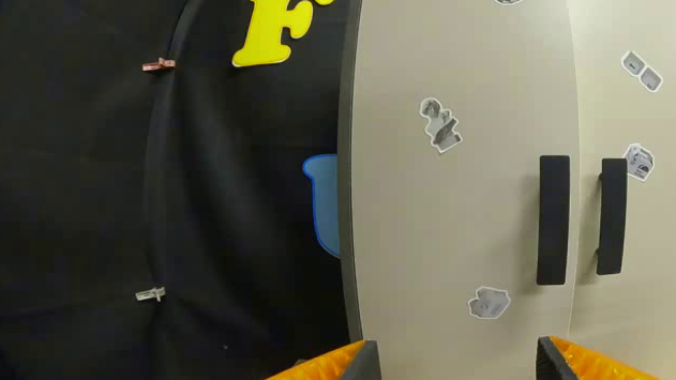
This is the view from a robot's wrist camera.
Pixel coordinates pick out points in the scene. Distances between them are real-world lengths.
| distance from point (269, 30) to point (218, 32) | 19 centimeters. |
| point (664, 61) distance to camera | 23 centimeters. |
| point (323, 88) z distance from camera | 90 centimeters. |
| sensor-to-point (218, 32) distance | 95 centimeters. |
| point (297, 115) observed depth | 91 centimeters. |
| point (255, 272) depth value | 93 centimeters. |
